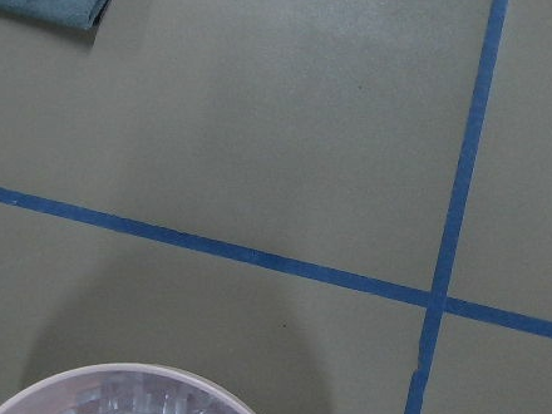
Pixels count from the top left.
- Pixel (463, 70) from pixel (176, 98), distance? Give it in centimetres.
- Approx. 19.3 centimetres
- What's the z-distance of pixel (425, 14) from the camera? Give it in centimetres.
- Approx. 39.0 centimetres
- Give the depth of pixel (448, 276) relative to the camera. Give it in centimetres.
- Approx. 38.0 centimetres
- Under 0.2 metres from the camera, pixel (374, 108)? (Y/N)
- N
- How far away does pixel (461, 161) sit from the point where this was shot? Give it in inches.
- Approx. 15.1 inches
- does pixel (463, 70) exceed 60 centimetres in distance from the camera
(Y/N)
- N
